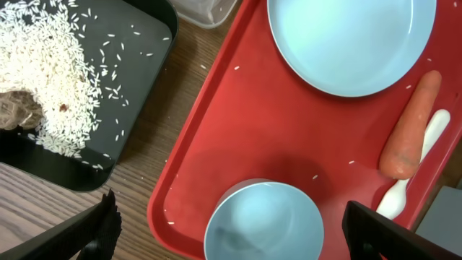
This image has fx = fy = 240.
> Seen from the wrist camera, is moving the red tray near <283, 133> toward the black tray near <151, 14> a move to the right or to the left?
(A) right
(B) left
(B)
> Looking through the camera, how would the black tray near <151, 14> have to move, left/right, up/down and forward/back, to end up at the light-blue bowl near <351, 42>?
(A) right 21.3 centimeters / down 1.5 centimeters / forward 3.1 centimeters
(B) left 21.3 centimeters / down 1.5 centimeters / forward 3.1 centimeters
(A)
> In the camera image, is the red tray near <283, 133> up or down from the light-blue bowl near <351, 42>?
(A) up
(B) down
(B)
